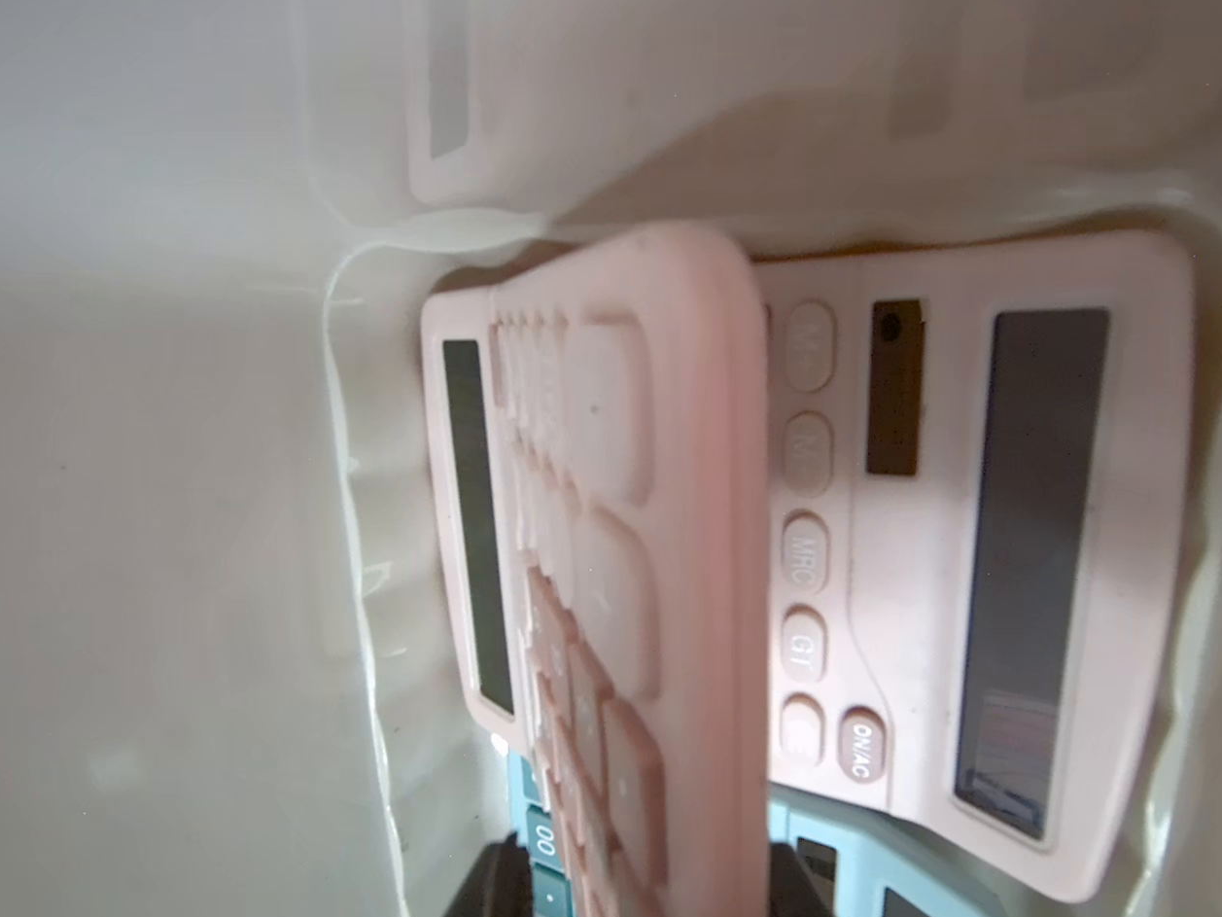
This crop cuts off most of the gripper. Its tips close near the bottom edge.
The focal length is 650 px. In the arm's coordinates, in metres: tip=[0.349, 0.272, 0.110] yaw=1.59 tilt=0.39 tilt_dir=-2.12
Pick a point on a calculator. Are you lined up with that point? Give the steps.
Calculator: pixel (688, 534)
Going straight down, the gripper lands at: (653, 883)
Gap right in the image ≈ 0.008 m
Gap up in the image ≈ 0.055 m
Image right, in the arm's axes = (cos(yaw), sin(yaw)) = (cos(1.59), sin(1.59)) = (-0.019, 1.000)
Image up, in the arm's axes = (-sin(yaw), cos(yaw)) = (-1.000, -0.019)
Move = gap right * image right + gap up * image up = 0.008 * (-0.019, 1.000) + 0.055 * (-1.000, -0.019) = (-0.055, 0.007) m
Goal = tip + move = (0.349, 0.272) + (-0.055, 0.007) = (0.294, 0.279) m
Distance to move = sqrt((-0.055)^2 + 0.007^2) = 0.055 m
Lined up (within 0.02 m)? 0.055 >= 0.02, so no
